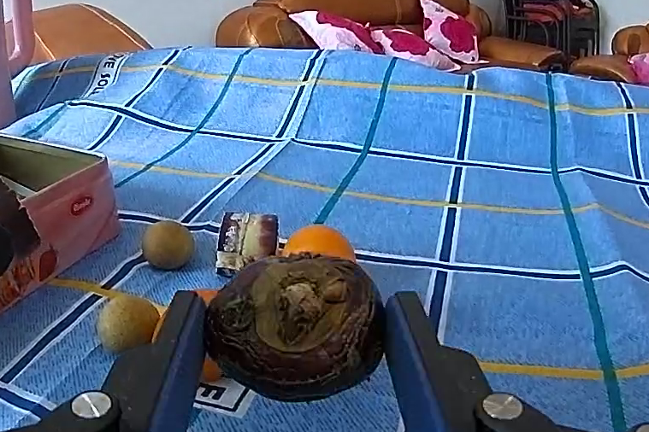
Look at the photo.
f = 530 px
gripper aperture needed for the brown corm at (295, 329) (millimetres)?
39 mm
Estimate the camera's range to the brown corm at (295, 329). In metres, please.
0.109 m
